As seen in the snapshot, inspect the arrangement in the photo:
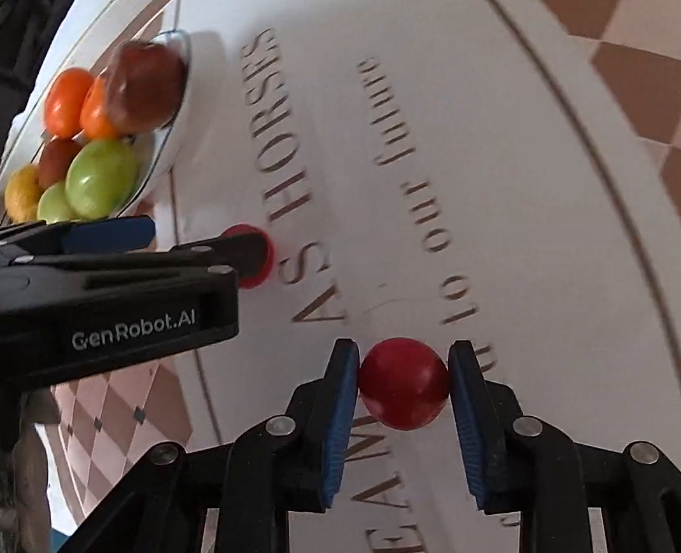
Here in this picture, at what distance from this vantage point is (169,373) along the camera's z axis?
0.764ft

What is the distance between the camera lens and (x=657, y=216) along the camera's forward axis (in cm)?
11.5

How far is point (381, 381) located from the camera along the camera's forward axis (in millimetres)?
109

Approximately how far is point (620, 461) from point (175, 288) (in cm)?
11.3

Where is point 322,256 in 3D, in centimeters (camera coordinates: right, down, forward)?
(-0.9, -0.9, 18.5)

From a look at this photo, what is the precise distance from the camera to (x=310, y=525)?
17.5cm

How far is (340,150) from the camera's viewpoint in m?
0.186

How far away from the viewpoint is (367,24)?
0.189 m

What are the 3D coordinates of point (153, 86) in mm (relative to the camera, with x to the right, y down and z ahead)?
(-122, -113, 205)

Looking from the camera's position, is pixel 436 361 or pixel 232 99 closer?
pixel 436 361

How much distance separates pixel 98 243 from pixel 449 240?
0.170 metres

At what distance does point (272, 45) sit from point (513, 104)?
0.162 meters

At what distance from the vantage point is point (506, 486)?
0.061m

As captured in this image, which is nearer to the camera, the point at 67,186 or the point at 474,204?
the point at 474,204

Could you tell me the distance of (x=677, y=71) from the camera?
0.356ft

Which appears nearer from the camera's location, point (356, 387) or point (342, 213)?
point (356, 387)

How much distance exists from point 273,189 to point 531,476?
0.590ft

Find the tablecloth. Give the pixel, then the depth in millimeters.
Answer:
(532, 150), 142 millimeters
